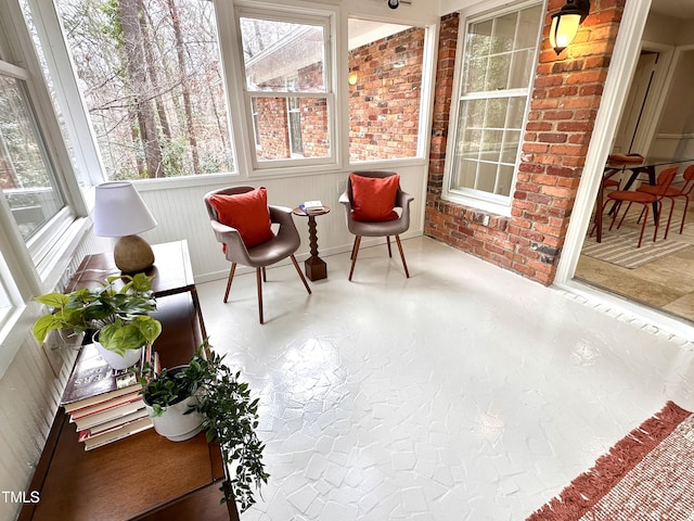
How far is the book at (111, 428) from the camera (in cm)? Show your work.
Endpoints: (78, 442), (149, 416)
Physical size ≈ 19.6 cm
Size in the image = √((149 − 78)² + (442 − 416)²) = 76 px
Focal length ≈ 340 px
Depth = focal length × physical size / size in the image = 340 × 19.6 / 76 = 87.7 cm
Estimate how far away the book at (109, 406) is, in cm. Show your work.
Endpoints: (70, 417), (139, 394)
Physical size ≈ 18.3 cm
Size in the image = √((139 − 70)² + (417 − 394)²) = 73 px
Depth = focal length × physical size / size in the image = 340 × 18.3 / 73 = 85.2 cm
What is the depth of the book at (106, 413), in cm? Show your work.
Endpoints: (76, 426), (145, 403)
Physical size ≈ 18.3 cm
Size in the image = √((145 − 76)² + (426 − 403)²) = 73 px
Depth = focal length × physical size / size in the image = 340 × 18.3 / 73 = 85.2 cm
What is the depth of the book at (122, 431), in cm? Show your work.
Endpoints: (84, 446), (152, 420)
Physical size ≈ 19.3 cm
Size in the image = √((152 − 84)² + (446 − 420)²) = 73 px
Depth = focal length × physical size / size in the image = 340 × 19.3 / 73 = 89.9 cm
